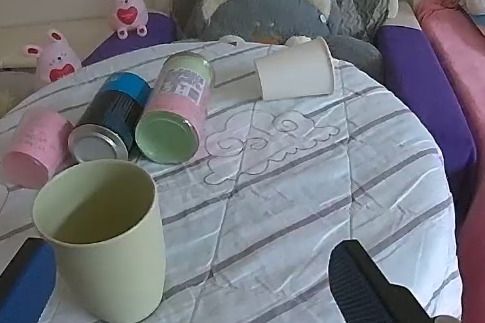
Question: Which one is less deep in the scene, the white paper cup located at (297, 70) or the blue-topped dark can located at (105, 135)?
Answer: The blue-topped dark can.

Question: I want to know how far the pink can located at (35, 155) is from the camera. [cm] Round it.
Answer: Around 38 cm.

Question: Which is further into the scene, the pink-green can located at (170, 129) or the pale green cup located at (97, 214)?
Answer: The pink-green can.

